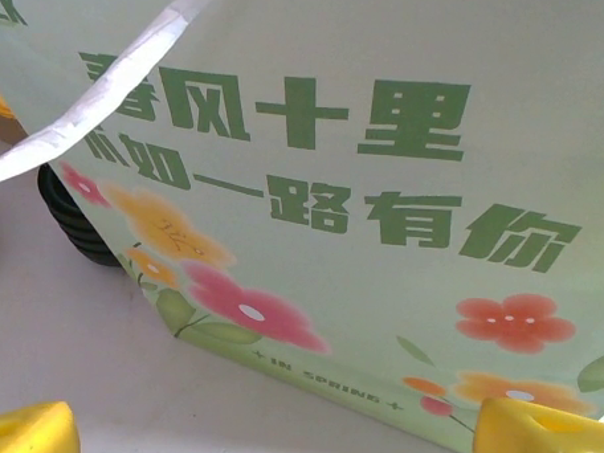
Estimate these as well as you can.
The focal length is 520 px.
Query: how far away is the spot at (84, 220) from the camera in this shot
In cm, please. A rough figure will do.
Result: The depth is 31 cm.
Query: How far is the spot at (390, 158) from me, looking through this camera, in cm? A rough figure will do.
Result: 11 cm or so.
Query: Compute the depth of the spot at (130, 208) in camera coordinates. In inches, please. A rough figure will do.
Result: Roughly 7 in from the viewpoint.
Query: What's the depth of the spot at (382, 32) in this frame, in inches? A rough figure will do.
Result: 3 in, roughly.
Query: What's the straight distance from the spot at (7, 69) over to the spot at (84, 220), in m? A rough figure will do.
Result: Around 0.16 m, point to point.
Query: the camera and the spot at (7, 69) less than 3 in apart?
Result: No.
